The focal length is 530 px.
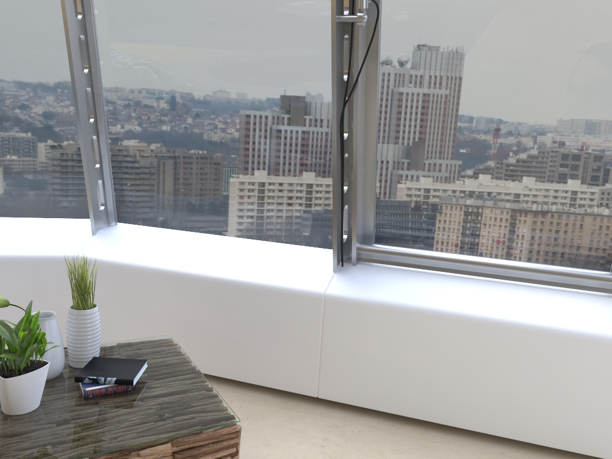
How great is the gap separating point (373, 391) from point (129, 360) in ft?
4.08

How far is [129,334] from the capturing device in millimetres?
3140

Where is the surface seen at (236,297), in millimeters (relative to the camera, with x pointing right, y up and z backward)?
(-376, -372, -2884)

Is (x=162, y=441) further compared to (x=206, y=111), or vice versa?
(x=206, y=111)

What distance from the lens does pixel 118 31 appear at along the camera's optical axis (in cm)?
306

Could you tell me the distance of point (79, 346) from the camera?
2159 millimetres

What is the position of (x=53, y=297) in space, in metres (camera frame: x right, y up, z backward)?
(-1.52, -0.41, -3.19)

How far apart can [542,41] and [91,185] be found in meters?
2.63

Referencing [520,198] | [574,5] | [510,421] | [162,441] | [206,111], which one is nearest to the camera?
[162,441]

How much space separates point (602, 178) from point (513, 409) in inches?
46.8

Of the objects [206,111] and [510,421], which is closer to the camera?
[510,421]

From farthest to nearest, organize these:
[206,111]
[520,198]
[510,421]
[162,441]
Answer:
[206,111] → [520,198] → [510,421] → [162,441]

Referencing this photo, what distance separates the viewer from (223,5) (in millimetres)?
2800

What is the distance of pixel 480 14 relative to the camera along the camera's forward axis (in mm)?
2440

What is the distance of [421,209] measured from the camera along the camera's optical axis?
293 centimetres

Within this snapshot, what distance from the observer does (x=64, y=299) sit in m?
3.20

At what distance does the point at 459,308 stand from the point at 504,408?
0.52m

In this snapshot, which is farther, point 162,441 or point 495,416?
point 495,416

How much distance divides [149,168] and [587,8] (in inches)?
100

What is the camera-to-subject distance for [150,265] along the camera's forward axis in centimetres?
305

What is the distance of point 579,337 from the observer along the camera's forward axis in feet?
7.80

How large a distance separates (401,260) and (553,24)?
4.42ft

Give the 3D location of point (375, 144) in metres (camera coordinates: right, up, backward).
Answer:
(0.37, 0.45, -2.82)
